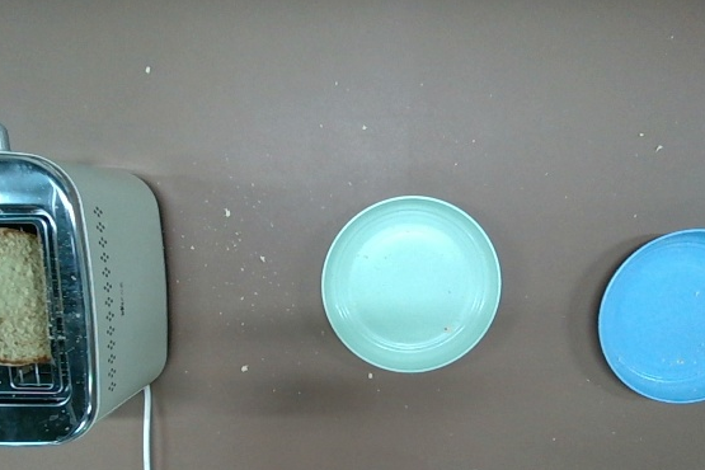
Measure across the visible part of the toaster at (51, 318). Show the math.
Physical size ≈ 23.7 cm
Edges: (51, 161), (51, 443)
Size in pixels = 443 − 161 = 282 px
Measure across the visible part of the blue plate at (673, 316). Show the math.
Physical size ≈ 19.2 cm
Edges: (673, 234), (673, 402)
Size in pixels = 402 − 234 = 168 px
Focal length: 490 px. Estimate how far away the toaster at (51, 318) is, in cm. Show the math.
Distance = focal length × physical size ÷ size in pixels = 490 × 23.7 ÷ 282 = 41.2 cm
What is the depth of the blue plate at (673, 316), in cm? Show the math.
Distance = focal length × physical size ÷ size in pixels = 490 × 19.2 ÷ 168 = 56.0 cm
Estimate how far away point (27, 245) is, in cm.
39.0
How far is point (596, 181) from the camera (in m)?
0.545
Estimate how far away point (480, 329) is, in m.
0.554
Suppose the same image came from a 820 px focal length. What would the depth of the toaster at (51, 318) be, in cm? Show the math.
Distance = focal length × physical size ÷ size in pixels = 820 × 23.7 ÷ 282 = 68.9 cm
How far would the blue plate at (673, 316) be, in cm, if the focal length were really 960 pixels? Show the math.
Distance = focal length × physical size ÷ size in pixels = 960 × 19.2 ÷ 168 = 109.7 cm
